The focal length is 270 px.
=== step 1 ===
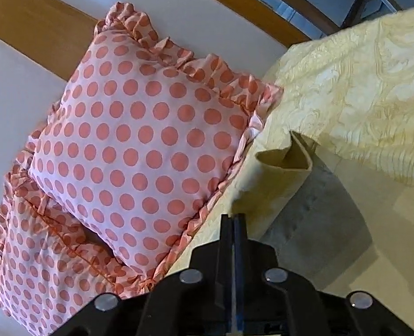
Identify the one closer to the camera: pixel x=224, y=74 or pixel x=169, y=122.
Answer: pixel x=169, y=122
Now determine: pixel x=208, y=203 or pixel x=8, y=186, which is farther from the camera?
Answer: pixel x=8, y=186
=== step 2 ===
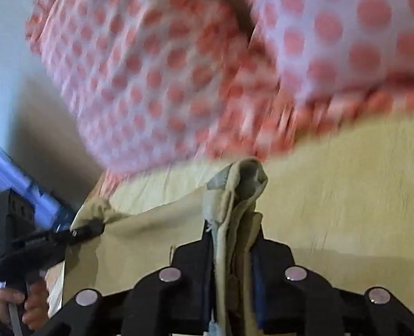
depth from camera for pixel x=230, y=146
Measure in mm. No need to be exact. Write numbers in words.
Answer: three hundred sixteen millimetres
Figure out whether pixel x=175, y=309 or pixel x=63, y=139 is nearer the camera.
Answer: pixel x=175, y=309
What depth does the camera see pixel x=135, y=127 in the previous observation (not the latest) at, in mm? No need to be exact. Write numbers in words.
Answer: four hundred thirty-three millimetres
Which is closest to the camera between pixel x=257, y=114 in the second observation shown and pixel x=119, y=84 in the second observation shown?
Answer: pixel x=257, y=114 in the second observation shown
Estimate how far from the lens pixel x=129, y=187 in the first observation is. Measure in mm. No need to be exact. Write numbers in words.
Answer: four hundred thirty-nine millimetres
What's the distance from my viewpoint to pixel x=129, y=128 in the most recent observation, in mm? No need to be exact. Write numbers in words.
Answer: four hundred thirty-four millimetres
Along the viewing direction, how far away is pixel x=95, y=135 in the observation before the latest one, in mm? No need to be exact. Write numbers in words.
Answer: four hundred forty-eight millimetres
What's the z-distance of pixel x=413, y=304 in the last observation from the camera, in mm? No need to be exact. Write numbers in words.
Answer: one hundred millimetres
